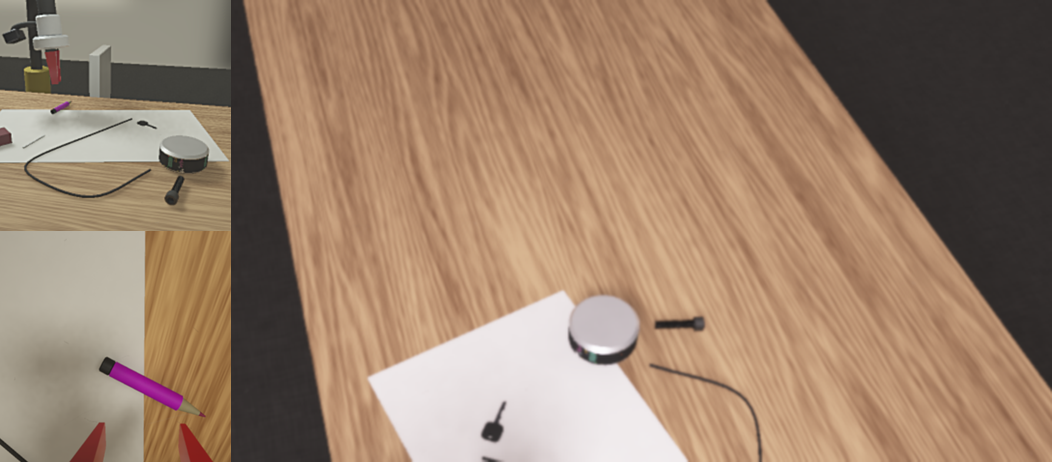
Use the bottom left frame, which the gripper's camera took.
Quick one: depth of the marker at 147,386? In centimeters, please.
17.6 centimeters

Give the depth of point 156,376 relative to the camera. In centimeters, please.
18.6 centimeters

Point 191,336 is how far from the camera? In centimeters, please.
16.7 centimeters

